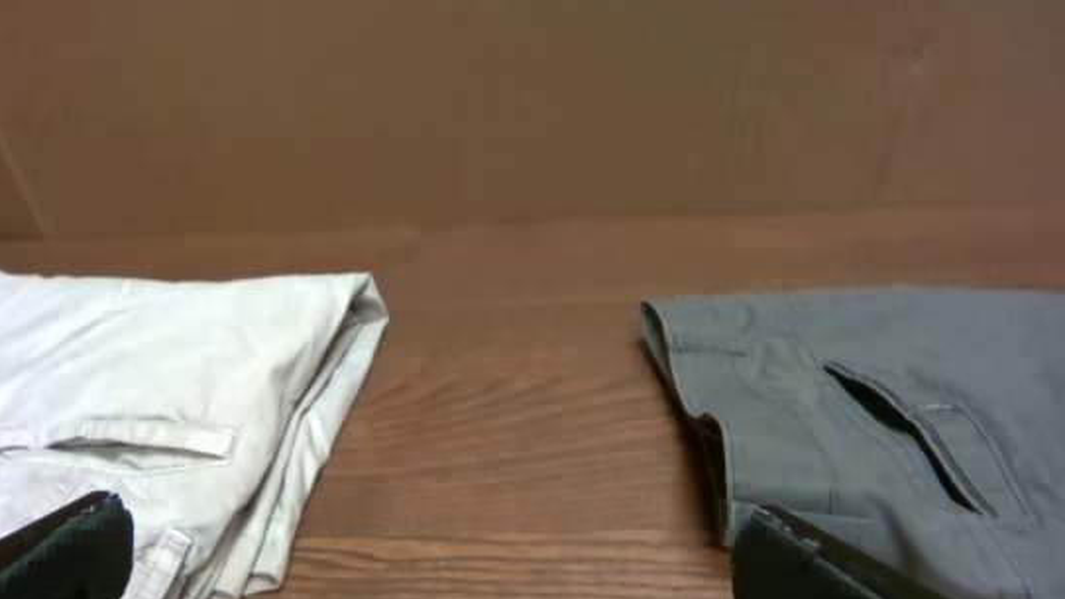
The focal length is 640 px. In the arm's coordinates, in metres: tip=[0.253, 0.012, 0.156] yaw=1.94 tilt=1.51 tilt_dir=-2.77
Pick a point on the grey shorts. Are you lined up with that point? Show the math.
Grey shorts: at (871, 399)
Where the gripper would land if lowered vertically: below the picture
Offset right in the picture ≈ 0.209 m
Offset up in the picture ≈ 0.184 m
Picture right, in the arm's axes = (cos(yaw), sin(yaw)) = (cos(1.94), sin(1.94)) = (-0.361, 0.933)
Picture up, in the arm's axes = (-sin(yaw), cos(yaw)) = (-0.933, -0.361)
Move = offset right × picture right + offset up × picture up = 0.209 × (-0.361, 0.933) + 0.184 × (-0.933, -0.361) = (-0.247, 0.129) m
New position = tip + move = (0.253, 0.012) + (-0.247, 0.129) = (0.006, 0.141) m
Distance to move = √((-0.247)² + 0.129²) = 0.279 m
Lined up (within 0.02 m)? 0.279 ≥ 0.02, so no
